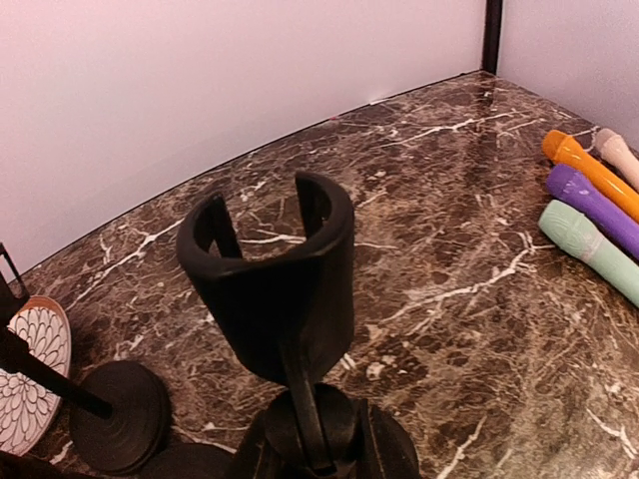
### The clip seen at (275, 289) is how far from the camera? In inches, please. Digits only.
3

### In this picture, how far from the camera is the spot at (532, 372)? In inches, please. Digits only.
9

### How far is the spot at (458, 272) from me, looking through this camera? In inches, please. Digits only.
12

